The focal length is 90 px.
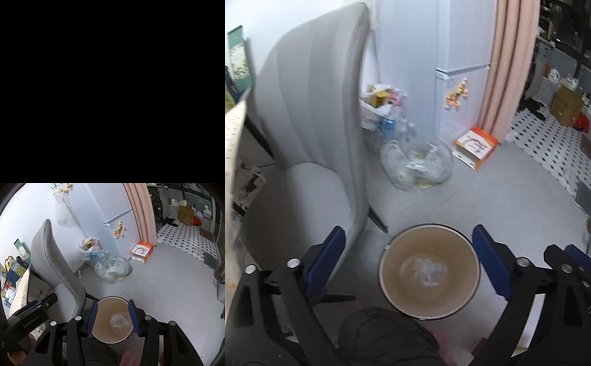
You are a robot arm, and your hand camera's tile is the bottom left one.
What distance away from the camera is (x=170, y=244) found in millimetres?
1007

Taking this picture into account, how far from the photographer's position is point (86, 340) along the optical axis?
0.304 metres

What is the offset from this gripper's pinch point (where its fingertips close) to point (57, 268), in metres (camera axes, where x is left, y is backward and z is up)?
(0.245, -0.192, 0.086)

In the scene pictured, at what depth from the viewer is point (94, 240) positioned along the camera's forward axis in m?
0.979

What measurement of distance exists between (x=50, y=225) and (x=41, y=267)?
39.6 cm

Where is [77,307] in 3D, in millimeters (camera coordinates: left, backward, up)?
(207, -465, -168)

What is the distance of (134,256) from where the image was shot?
3.413 feet

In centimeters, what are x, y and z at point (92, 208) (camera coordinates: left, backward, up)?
(17.0, -54.2, 61.7)

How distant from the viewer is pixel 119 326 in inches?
21.39

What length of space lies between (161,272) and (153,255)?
29.3 centimetres

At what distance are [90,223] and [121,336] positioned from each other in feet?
3.490

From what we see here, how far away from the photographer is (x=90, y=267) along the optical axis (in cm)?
128.3

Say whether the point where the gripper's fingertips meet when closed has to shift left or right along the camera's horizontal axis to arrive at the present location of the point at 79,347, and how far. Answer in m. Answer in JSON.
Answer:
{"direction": "left", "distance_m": 0.024}

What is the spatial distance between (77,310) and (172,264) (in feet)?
3.487

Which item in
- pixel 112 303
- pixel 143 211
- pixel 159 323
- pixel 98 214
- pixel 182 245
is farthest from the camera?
pixel 182 245

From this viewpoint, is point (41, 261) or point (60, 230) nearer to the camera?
point (41, 261)

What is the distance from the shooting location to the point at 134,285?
0.886m

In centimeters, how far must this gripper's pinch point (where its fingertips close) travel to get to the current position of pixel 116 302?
34.9

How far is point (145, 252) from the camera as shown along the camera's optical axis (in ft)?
3.046

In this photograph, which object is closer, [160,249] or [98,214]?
[98,214]

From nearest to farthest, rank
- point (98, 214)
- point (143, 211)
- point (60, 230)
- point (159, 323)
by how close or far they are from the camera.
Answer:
point (159, 323), point (98, 214), point (143, 211), point (60, 230)

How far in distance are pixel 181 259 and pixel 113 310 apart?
3.345 feet

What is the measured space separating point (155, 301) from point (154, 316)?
147 millimetres

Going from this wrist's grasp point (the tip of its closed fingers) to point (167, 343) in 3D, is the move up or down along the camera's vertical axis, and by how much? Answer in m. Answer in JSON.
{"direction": "down", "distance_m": 0.017}

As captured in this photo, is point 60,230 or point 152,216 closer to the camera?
point 152,216

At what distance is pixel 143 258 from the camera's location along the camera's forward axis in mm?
964

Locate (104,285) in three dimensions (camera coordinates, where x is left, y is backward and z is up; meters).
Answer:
(0.090, -1.017, -0.067)
